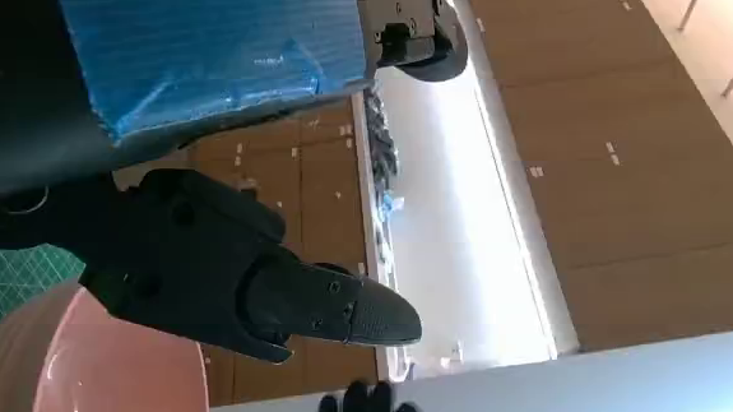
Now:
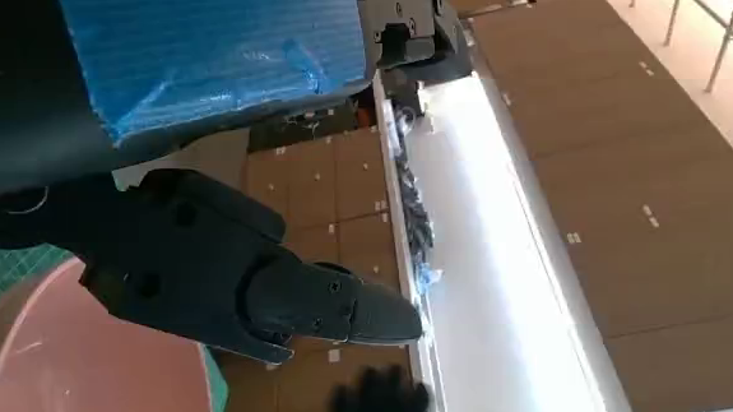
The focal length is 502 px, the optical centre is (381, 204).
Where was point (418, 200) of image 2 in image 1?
[384, 127]
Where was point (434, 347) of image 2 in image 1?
[393, 274]
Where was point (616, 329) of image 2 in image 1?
[569, 261]
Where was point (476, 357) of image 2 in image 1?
[433, 284]
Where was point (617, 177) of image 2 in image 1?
[584, 113]
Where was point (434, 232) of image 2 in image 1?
[398, 160]
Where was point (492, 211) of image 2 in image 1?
[458, 140]
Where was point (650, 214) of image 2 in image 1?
[612, 152]
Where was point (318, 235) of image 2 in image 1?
[280, 159]
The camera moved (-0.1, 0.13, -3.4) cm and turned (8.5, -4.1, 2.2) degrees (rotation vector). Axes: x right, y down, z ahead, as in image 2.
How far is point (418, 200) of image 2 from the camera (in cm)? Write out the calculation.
Same point in image 1: (384, 127)
Lens distortion: small
With the camera's turn undone = (384, 127) rotated by (-8.5, 4.1, -2.2) degrees = (418, 201)
Parallax in y = 201 − 200 = 1 px, too small to triangulate
Estimated depth ≈ 271.9 cm
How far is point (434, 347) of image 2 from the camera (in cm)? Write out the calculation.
Same point in image 1: (393, 274)
Lens distortion: small
With the camera's turn undone = (393, 274) rotated by (-8.5, 4.1, -2.2) degrees = (434, 351)
Parallax in y = 351 − 347 = 4 px, too small to triangulate
Estimated depth ≈ 218.5 cm
